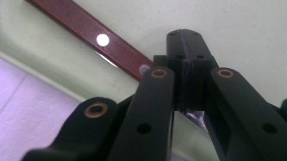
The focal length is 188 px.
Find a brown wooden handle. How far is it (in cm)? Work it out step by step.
Position in the image: (76, 25)
Opposite edges: (70, 32), (86, 11)
Size in pixels = √((86 − 70)² + (32 − 11)²) = 26 px
Actual size ≈ 1.5 cm
Distance from the camera = focal length × actual size / size in pixels = 188 × 1.5 / 26 = 10.8 cm
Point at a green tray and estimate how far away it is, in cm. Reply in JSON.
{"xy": [265, 4], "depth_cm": 11.7}
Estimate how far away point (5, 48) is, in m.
0.103
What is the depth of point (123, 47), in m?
0.105
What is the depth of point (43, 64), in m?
0.106
